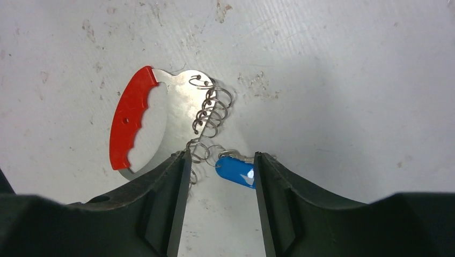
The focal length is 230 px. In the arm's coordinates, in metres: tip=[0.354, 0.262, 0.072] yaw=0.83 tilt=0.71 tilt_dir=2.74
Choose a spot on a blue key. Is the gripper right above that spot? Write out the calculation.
Blue key: pixel (234, 169)
Going straight down, the gripper lands at: (241, 134)
Gap right in the image ~ -0.005 m
Gap up in the image ~ -0.033 m
Image right, in the arm's axes = (cos(yaw), sin(yaw)) = (cos(0.83), sin(0.83)) = (0.675, 0.738)
Image up, in the arm's axes = (-sin(yaw), cos(yaw)) = (-0.738, 0.675)
Move = gap right * image right + gap up * image up = -0.005 * (0.675, 0.738) + (-0.033) * (-0.738, 0.675) = (0.021, -0.026) m
Goal = tip + move = (0.354, 0.262) + (0.021, -0.026) = (0.375, 0.236) m
Distance to move = sqrt(0.021**2 + (-0.026)**2) = 0.033 m
Lined up (within 0.02 m)? 0.033 >= 0.02, so no
